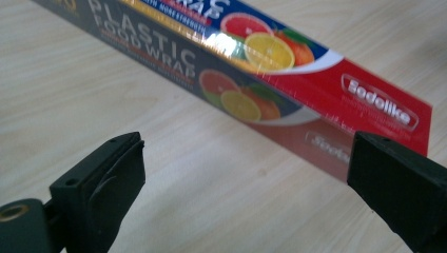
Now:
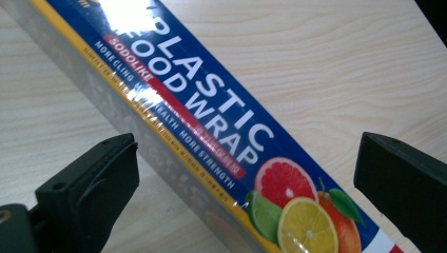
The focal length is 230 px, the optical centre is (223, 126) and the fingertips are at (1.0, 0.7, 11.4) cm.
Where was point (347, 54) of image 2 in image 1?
out of view
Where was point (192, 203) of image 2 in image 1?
[191, 83]
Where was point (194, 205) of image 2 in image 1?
[192, 83]
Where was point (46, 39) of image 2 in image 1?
out of view
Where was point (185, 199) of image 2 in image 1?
[185, 85]
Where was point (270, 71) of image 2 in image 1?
out of view
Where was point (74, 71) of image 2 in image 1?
[75, 9]
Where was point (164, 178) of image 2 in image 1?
[161, 73]
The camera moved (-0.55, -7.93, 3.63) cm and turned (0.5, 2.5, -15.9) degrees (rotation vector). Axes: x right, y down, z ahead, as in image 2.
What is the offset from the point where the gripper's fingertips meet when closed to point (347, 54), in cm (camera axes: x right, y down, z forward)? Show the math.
Match in image 1: out of view, so can't triangulate
Depth by eye ≈ 24.1 cm
Right of the camera ≈ 13.1 cm
Down from the camera ≈ -7.7 cm
Offset = (right, down, depth) − fingertips = (13.1, -7.7, 24.1) − (1.0, 0.7, 11.4) = (12.1, -8.4, 12.7) cm
Between the fingers? no
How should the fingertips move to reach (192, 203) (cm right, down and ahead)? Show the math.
Match in image 1: (191, 83)
Lens distortion: small
With the camera's turn undone = (191, 83) rotated by (-0.5, -2.5, 15.9) degrees = (194, 76)
Disparity in y = 76 − 203 = -127 px
Pixels from centre = 76 − 126 = -50 px
Depth = (focal length × move down − pixels from centre × move ahead) ÷ disparity = (230 × (-7.93) − (-50) × 3.63) ÷ (-127) = (-1823.9 − (-181.5)) ÷ (-127) = -1642.4 ÷ (-127) = 12.9 cm
Right of the camera = (x − centre x) × depth ÷ focal length = (192 − 223) × 12.9 ÷ 230 = -1.7 cm
Down from the camera = (y − centre y) × depth ÷ focal length = (203 − 126) × 12.9 ÷ 230 = 4.3 cm
Offset = (right, down, depth) − fingertips = (-1.7, 4.3, 12.9) − (1.0, 0.7, 11.4) = (-2.7, 3.6, 1.5) cm
Between the fingers? no
